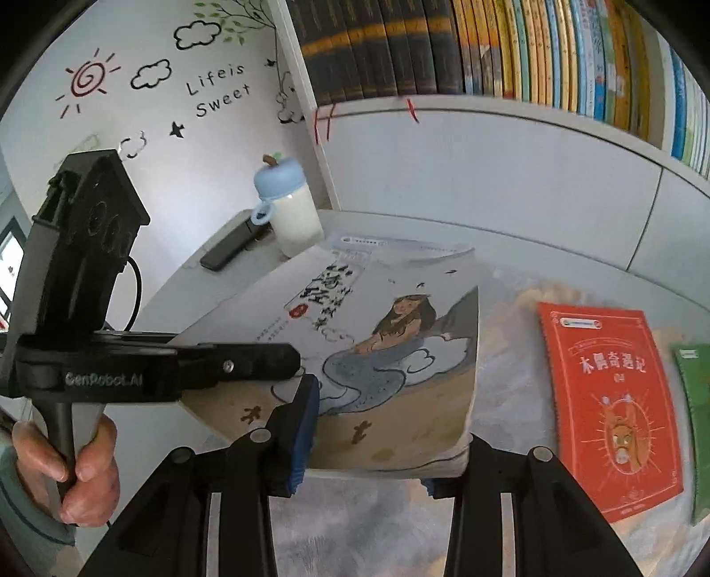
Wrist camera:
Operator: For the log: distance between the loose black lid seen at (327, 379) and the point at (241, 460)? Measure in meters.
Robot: No loose black lid in view, so I can't say.
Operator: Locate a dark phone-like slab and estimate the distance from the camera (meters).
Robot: (226, 249), 0.448 metres
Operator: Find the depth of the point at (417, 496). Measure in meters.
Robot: 0.162 metres
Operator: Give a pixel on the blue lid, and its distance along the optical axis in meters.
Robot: (281, 179), 0.294 metres
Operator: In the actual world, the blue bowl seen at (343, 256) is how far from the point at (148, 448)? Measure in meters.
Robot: I don't see any blue bowl in this image.
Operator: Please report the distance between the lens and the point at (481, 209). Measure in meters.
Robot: 0.332 metres
